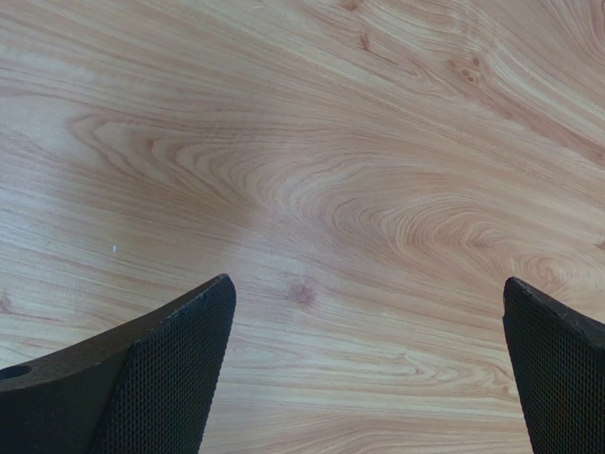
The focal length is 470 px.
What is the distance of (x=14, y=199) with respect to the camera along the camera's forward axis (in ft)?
0.677

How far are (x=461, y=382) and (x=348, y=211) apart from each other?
6.03 inches

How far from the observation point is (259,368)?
256mm

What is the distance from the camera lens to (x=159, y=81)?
0.218 m

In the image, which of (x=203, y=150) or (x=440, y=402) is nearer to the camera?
(x=203, y=150)

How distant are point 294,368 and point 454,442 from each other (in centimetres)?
14.5

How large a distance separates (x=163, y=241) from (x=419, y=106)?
15.8 centimetres

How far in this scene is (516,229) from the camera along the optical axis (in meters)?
0.308

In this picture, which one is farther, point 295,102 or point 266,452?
point 266,452

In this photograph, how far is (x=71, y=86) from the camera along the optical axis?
8.15 inches

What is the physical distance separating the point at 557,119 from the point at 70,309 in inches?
12.44

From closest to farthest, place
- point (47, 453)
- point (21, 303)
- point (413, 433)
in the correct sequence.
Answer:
point (47, 453)
point (21, 303)
point (413, 433)

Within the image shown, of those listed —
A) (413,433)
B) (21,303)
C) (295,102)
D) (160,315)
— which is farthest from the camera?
(413,433)

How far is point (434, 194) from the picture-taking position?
27.9cm

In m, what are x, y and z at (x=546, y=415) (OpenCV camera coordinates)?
(0.058, 0.045, 0.103)

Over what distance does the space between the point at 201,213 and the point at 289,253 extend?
5.0cm

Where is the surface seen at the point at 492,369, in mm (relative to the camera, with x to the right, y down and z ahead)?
(137, 103, 320)

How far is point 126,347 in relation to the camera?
92 millimetres

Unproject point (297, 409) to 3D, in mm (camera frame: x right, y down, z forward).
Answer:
(-2, 104, 268)

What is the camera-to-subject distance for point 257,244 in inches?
9.64

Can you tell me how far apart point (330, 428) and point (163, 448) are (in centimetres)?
19.5

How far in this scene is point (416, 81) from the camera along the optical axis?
0.863ft

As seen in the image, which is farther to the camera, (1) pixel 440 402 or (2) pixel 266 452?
(1) pixel 440 402
